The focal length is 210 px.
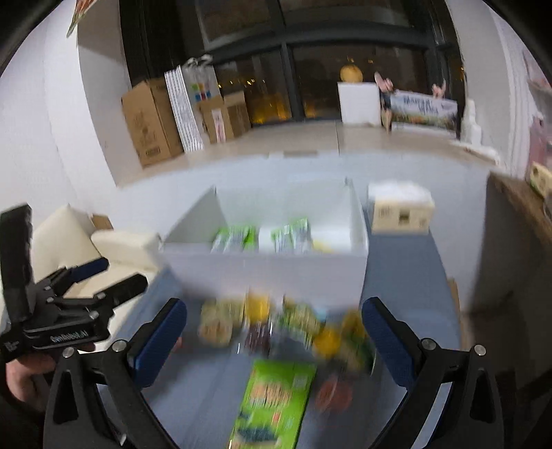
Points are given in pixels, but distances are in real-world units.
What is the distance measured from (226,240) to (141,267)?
720mm

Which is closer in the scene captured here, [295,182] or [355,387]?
[355,387]

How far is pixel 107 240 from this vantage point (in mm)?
885

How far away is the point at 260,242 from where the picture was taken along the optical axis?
43.6cm

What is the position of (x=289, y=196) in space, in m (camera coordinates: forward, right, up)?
(0.409, 0.034, 0.083)

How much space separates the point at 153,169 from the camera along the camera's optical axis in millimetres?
749

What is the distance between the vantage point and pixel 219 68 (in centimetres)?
81.7

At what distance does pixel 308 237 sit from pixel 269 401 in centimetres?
28.2

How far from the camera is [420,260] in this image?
31.5cm

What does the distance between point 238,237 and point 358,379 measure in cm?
32.1

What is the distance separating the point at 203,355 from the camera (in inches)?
10.19

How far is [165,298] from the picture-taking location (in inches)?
14.07

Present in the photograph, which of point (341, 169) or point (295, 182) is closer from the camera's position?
point (295, 182)

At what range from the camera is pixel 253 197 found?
1.403ft

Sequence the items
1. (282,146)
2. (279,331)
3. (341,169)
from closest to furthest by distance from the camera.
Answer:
1. (279,331)
2. (341,169)
3. (282,146)

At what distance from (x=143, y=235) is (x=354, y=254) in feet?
2.993

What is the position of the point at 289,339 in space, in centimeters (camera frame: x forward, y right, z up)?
(26.1, 2.3, -13.5)

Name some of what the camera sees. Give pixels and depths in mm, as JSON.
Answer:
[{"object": "green box", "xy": [276, 401], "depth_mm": 185}]
